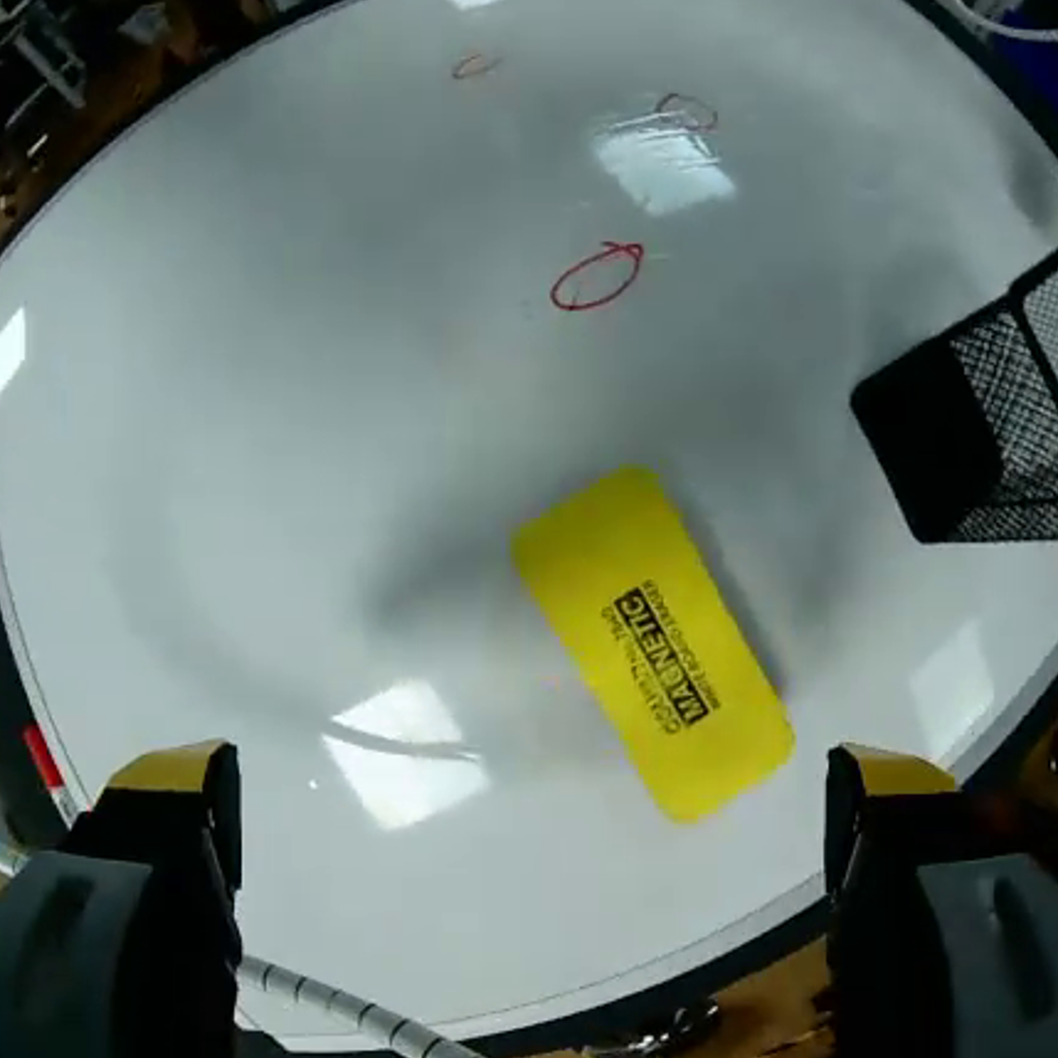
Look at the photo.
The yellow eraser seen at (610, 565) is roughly 4.7 centimetres across.
